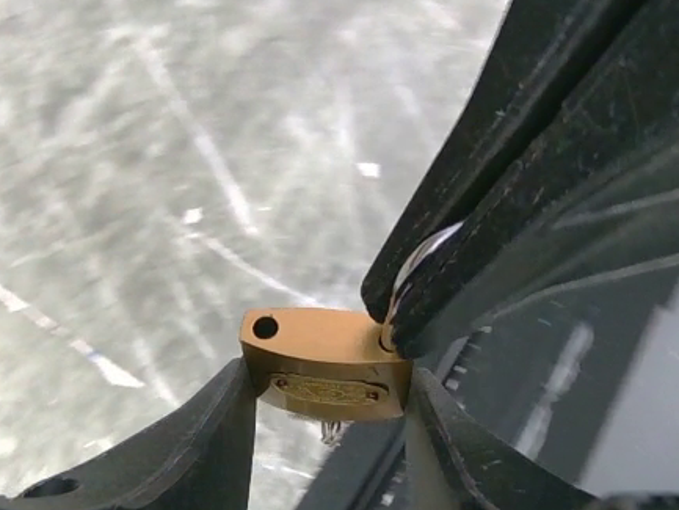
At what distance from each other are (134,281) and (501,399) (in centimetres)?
22.5

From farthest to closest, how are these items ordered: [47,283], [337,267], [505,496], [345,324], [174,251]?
[337,267] > [174,251] > [47,283] > [345,324] > [505,496]

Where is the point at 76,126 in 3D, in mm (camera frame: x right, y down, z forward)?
(-128, -62, 308)

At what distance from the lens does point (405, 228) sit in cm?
10.9

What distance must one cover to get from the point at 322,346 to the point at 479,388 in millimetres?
263

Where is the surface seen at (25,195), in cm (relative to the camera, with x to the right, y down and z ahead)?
(-14.7, -2.8, 29.5)

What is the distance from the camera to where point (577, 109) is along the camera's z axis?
8.3cm

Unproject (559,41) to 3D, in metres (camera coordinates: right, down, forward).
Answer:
(0.030, -0.029, 0.084)

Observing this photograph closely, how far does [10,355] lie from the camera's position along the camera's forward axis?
28.2cm

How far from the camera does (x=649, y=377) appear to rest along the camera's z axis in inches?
16.44

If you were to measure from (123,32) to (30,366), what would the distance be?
17.2 cm

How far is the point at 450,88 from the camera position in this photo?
1.294 feet

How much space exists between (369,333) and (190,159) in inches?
8.83

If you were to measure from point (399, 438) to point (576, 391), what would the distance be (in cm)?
12.9

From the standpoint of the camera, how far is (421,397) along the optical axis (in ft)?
0.385

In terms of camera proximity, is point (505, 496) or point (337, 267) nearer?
point (505, 496)

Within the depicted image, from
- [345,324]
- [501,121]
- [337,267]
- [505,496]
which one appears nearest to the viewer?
[505,496]

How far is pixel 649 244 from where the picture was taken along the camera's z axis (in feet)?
0.374

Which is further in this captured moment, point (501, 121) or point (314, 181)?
point (314, 181)

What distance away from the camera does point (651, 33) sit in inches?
2.94

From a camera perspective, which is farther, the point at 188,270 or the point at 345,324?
the point at 188,270

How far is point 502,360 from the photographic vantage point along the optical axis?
1.235ft
